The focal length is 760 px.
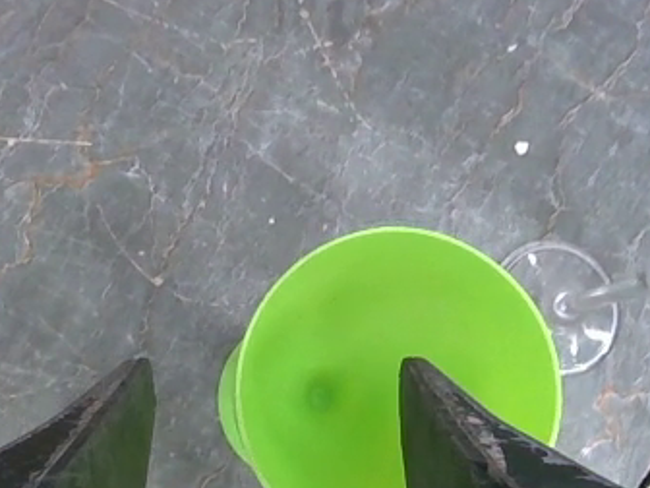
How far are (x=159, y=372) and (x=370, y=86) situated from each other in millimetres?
175

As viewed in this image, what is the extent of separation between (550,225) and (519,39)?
0.333ft

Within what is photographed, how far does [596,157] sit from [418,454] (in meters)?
0.317

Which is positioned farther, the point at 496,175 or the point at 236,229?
the point at 496,175

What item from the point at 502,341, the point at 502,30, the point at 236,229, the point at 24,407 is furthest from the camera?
the point at 502,30

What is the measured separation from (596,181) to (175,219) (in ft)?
0.713

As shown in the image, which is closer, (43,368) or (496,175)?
(43,368)

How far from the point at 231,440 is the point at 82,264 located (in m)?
0.104

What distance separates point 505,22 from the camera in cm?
40.9

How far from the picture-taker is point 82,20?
0.362 metres

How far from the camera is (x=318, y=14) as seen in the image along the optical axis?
0.388 metres

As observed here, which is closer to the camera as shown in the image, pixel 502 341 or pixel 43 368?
pixel 502 341

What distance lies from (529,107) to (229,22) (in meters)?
0.160

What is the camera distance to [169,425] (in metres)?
0.331

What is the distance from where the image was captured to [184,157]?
35.8 cm

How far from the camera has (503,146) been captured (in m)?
0.393

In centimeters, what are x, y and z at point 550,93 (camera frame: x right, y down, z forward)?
(11.8, -7.9, 40.5)

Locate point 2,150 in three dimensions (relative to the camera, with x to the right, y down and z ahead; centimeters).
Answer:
(-14.9, -4.3, 34.2)

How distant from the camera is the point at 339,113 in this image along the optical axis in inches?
14.91

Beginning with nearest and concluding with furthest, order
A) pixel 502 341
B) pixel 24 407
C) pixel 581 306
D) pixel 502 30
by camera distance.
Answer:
pixel 502 341 < pixel 24 407 < pixel 581 306 < pixel 502 30

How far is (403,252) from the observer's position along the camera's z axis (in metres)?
0.208

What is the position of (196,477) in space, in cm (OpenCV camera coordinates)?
(-5.7, 10.3, 32.9)

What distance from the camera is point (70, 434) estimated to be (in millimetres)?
99
